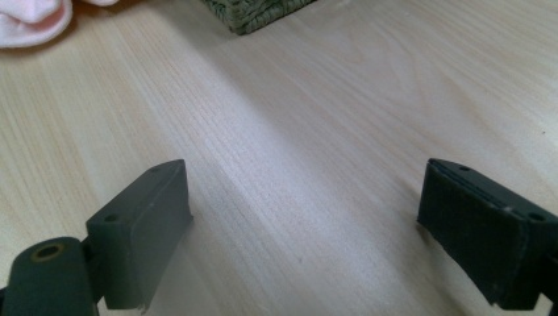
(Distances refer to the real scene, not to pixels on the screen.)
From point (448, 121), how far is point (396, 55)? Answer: Just about 1.6 inches.
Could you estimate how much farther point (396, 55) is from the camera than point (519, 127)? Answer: I'd say 0.8 inches.
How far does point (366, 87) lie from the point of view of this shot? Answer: The camera is 4.9 inches from point (366, 87).
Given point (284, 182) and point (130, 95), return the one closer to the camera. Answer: Point (284, 182), it seems.
